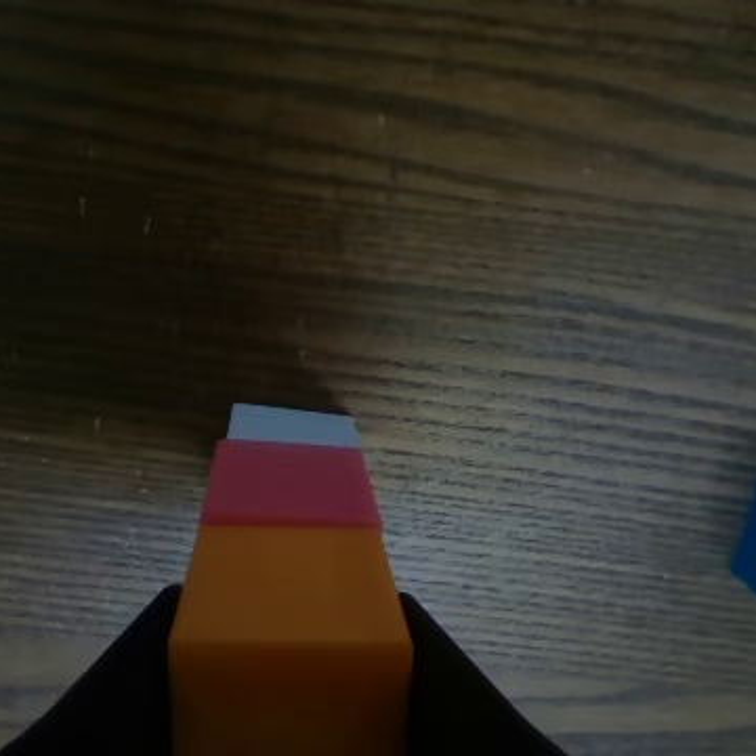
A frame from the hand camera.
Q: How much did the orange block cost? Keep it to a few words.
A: Can't tell from the photo.
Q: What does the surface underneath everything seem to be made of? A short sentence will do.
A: It looks like wood, or something with a wood-grain finish.
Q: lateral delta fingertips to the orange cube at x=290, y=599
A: right by 0.2 centimeters
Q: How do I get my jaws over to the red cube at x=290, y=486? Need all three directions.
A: right by 0.1 centimeters, up by 1.3 centimeters, forward by 1.6 centimeters
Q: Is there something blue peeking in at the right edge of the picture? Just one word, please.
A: Yes
